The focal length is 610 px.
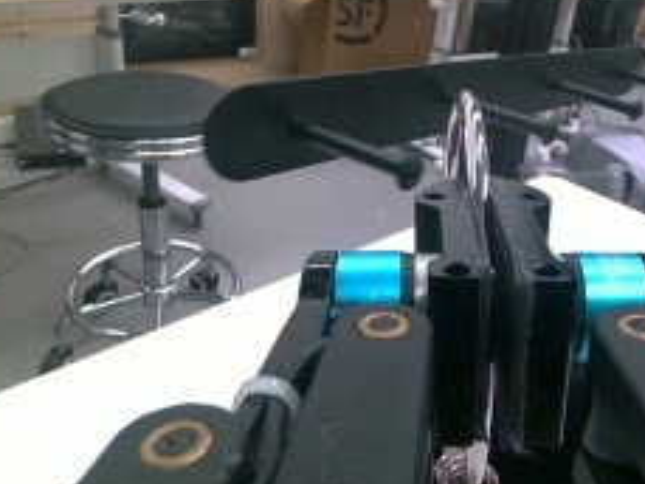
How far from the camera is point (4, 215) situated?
68.33 inches

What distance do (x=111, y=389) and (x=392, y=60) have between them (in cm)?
239.5

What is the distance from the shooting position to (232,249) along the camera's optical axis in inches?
64.82

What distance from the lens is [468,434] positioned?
0.087 meters

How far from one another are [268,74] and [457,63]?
2.536 metres

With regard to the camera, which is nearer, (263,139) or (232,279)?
(263,139)

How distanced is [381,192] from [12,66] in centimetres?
105.8

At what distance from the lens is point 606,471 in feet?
0.241

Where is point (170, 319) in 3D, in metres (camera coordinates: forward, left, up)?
(1.317, 0.302, -0.157)

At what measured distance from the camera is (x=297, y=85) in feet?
0.524

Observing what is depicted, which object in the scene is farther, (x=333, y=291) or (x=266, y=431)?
(x=333, y=291)

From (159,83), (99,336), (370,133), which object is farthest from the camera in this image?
(99,336)

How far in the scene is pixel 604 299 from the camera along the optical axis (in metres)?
0.081

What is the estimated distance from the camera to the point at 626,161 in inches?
68.41

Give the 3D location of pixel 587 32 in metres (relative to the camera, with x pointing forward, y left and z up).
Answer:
(3.388, -1.561, 1.245)

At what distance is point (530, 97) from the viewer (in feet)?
0.764

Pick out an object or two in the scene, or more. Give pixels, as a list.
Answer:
- key ring [468,142]

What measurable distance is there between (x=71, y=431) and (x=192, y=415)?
0.282 meters
